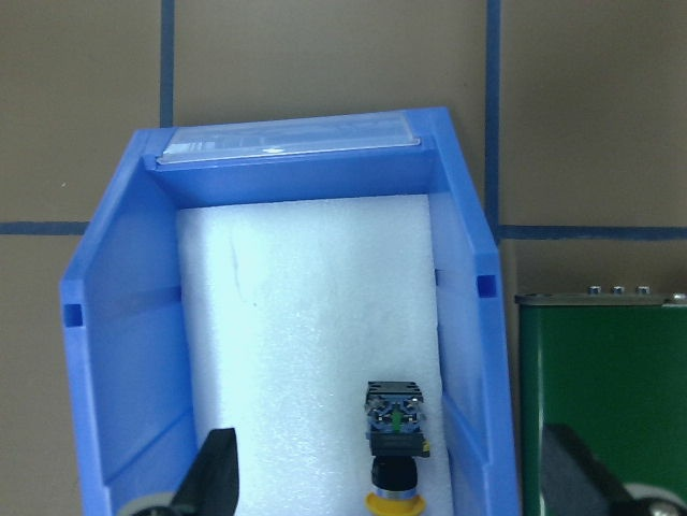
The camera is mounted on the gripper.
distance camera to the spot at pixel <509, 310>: 36 cm
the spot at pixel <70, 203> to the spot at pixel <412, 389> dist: 28 cm
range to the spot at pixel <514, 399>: 32 cm
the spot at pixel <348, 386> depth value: 33 cm
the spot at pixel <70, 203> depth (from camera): 37 cm
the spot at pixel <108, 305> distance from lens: 25 cm
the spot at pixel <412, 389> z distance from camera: 31 cm
